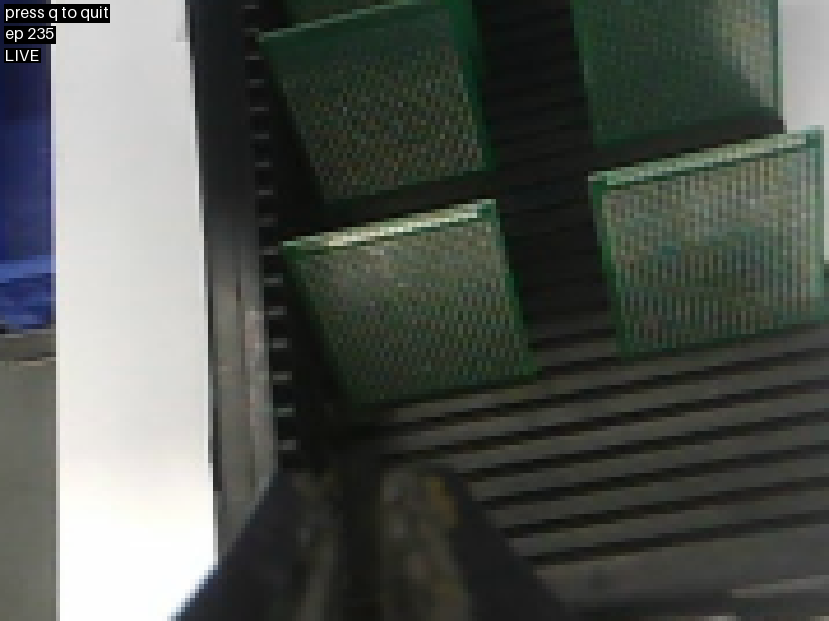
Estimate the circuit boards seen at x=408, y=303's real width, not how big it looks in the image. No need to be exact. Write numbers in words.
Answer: Six centimetres.
